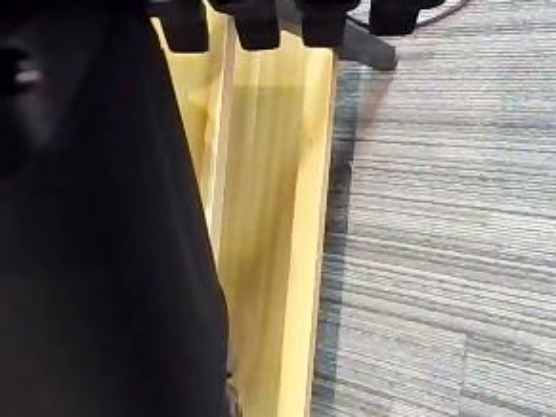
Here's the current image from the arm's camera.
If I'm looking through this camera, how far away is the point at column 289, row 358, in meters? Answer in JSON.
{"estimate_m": 0.60}
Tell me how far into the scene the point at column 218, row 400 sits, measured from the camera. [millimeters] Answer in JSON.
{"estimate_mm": 78}
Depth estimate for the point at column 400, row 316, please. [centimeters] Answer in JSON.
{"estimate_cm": 64}
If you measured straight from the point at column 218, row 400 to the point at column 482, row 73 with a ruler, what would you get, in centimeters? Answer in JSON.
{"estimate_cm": 57}
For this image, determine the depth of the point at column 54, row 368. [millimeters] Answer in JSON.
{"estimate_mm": 58}
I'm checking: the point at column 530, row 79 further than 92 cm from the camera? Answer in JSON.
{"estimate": false}
